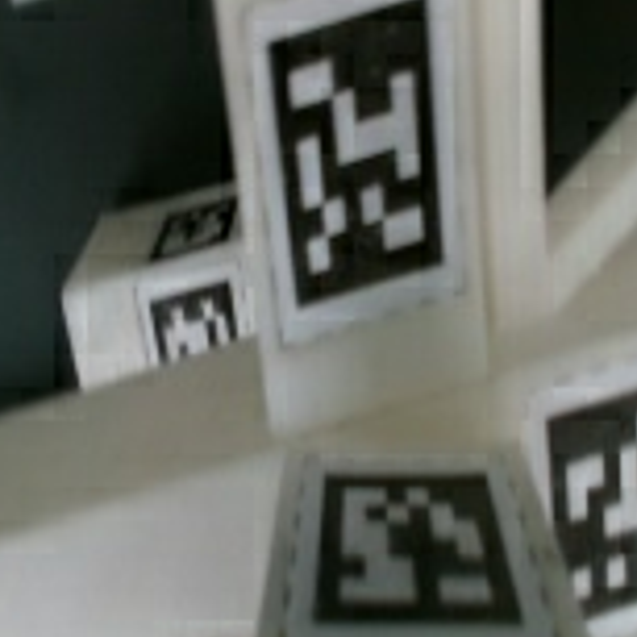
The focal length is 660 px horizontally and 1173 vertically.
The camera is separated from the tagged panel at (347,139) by 3.1 inches.
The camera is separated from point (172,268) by 6.0 inches.
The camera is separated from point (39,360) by 7.2 inches.
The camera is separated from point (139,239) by 6.4 inches.
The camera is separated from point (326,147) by 3.1 inches.
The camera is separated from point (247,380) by 4.0 inches.
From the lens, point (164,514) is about 3.5 inches away.
